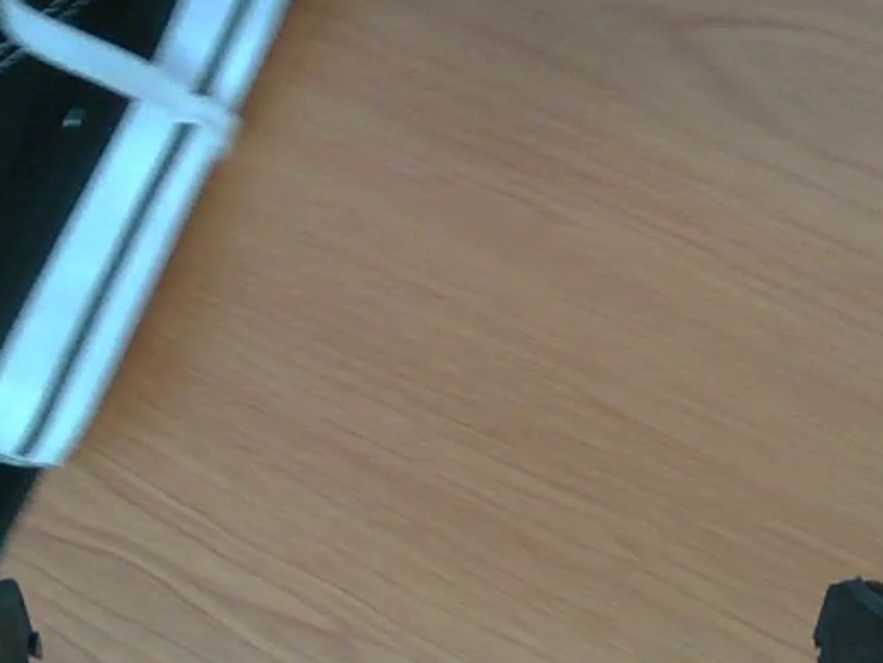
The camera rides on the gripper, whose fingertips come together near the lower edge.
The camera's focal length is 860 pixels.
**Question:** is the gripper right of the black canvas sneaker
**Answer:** yes

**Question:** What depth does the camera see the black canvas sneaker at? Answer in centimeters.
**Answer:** 21

